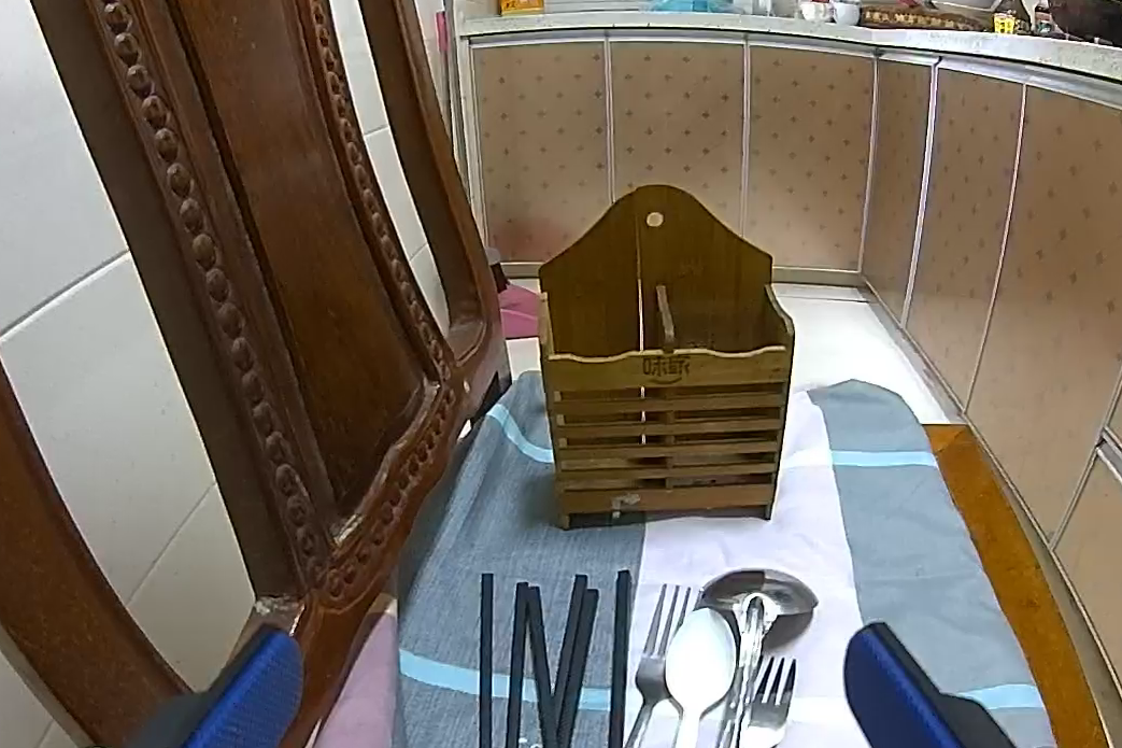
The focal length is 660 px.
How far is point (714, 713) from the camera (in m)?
0.27
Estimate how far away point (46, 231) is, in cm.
47.2
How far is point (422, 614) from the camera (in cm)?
35.6
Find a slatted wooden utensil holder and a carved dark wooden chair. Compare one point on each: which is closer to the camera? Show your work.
Slatted wooden utensil holder: pixel (667, 424), depth ≈ 36.7 cm
Carved dark wooden chair: pixel (140, 209), depth ≈ 18.8 cm
Depths: 18.8 < 36.7
Closer: carved dark wooden chair
